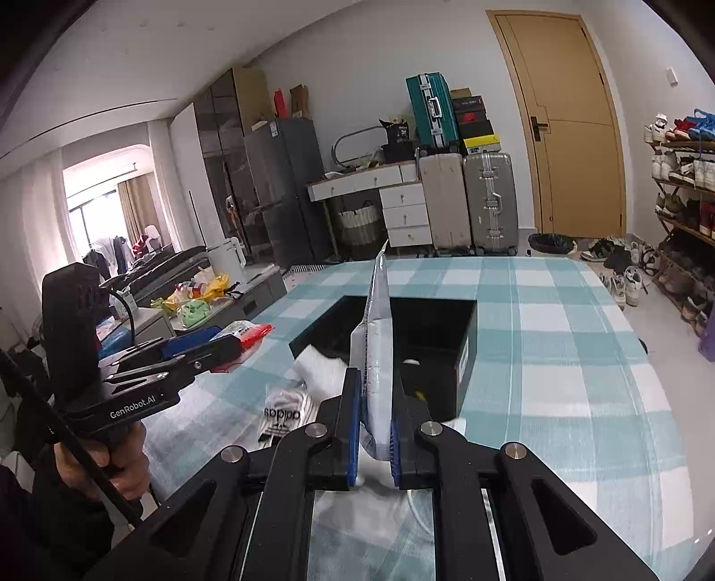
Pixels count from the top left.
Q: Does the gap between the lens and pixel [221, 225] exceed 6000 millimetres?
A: nope
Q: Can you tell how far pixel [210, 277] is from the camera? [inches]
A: 43.1 inches
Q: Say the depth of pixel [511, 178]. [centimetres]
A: 149.0 centimetres
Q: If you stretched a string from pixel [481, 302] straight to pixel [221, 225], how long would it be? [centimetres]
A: 328.8 centimetres
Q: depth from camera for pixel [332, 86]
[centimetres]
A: 194.9 centimetres
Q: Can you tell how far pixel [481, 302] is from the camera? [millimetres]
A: 423 millimetres
